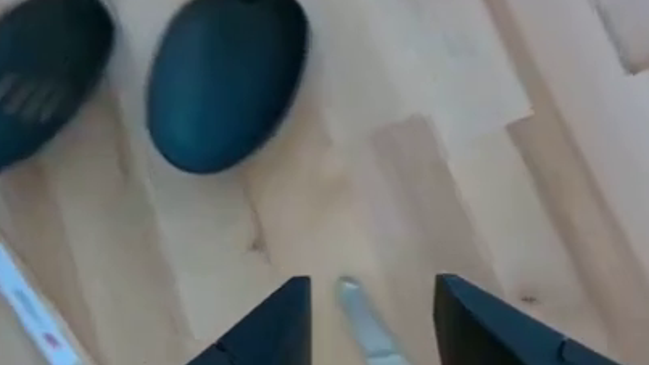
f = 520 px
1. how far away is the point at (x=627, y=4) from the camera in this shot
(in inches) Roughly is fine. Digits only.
9
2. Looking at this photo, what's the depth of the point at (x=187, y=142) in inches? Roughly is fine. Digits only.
8
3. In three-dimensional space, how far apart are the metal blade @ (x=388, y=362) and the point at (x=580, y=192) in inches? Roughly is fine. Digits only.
4
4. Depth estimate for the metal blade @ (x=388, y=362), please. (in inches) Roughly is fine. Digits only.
9
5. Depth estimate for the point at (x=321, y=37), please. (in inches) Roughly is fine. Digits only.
10
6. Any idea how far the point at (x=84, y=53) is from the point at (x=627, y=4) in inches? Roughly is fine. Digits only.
10
